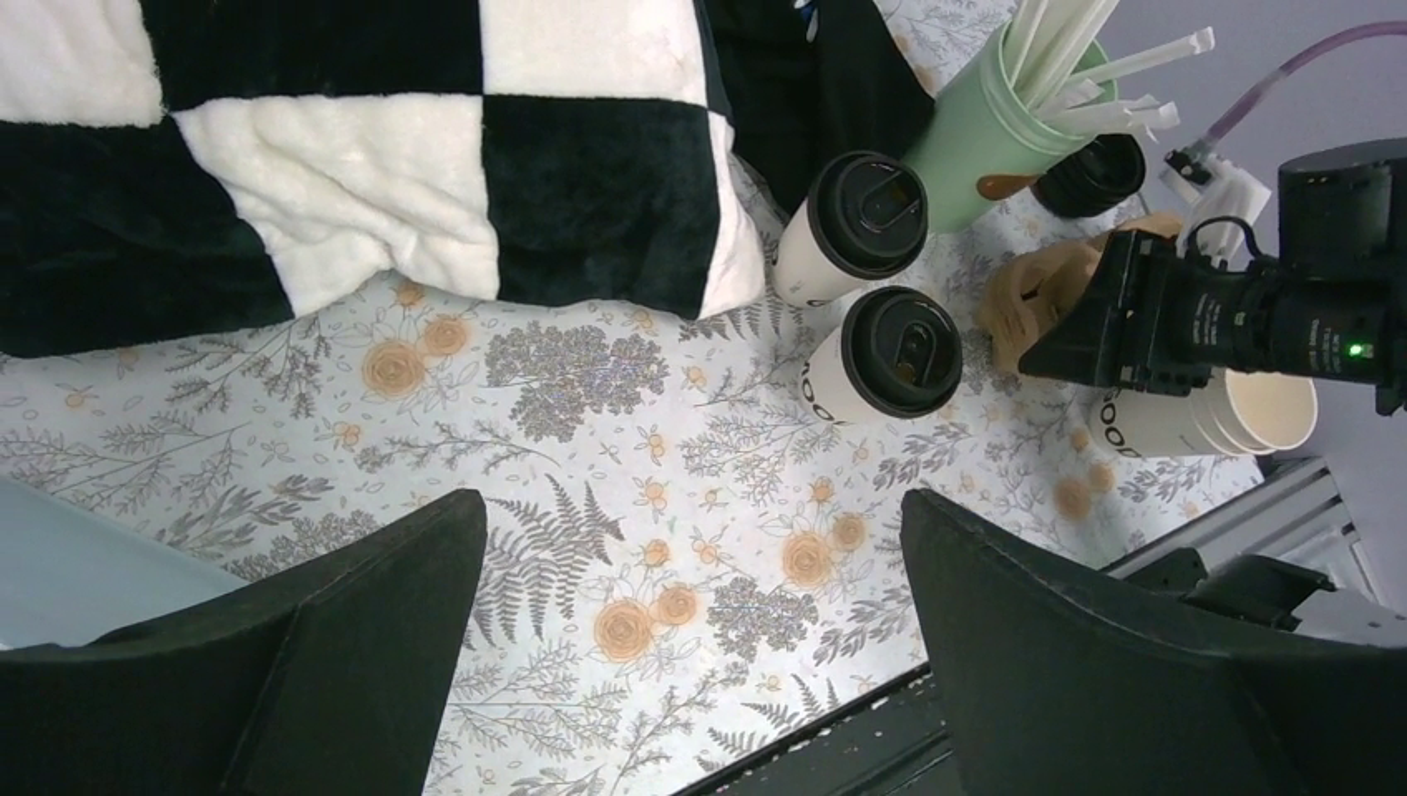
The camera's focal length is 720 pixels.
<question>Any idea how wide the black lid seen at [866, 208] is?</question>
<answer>Close to 83 mm.</answer>
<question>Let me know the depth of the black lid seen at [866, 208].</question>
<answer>Roughly 474 mm from the viewpoint.</answer>
